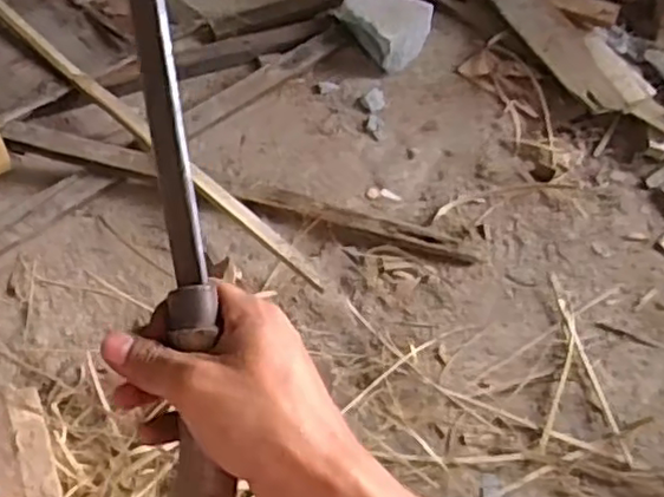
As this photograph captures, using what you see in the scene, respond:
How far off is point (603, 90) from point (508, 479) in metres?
0.569

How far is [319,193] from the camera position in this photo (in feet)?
3.300

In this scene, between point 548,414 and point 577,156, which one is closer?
point 548,414

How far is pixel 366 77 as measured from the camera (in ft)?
3.754

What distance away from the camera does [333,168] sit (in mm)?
1034

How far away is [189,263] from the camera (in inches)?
14.04

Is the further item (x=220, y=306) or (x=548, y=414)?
(x=548, y=414)

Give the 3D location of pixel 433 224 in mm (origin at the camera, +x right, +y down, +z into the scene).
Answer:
(133, -32, 1050)

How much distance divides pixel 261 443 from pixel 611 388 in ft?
2.427

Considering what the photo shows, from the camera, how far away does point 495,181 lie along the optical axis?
110.6cm

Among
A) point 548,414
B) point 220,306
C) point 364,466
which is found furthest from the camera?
point 548,414

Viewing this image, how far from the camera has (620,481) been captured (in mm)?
900

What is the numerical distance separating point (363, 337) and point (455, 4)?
1.994ft

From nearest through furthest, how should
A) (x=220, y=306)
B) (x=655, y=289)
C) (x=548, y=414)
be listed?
(x=220, y=306)
(x=548, y=414)
(x=655, y=289)

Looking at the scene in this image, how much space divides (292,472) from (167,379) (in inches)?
2.74

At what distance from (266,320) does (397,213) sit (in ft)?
2.368

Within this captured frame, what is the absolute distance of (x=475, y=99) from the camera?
1.164 metres

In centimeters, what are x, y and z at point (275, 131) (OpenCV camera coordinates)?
(-8.3, -16.6, 107.0)

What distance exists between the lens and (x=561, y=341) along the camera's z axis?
0.962 meters

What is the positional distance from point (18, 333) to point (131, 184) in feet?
0.787

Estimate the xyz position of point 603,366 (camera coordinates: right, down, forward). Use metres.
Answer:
(0.325, 0.145, 0.963)

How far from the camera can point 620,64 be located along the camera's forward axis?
1.197 meters
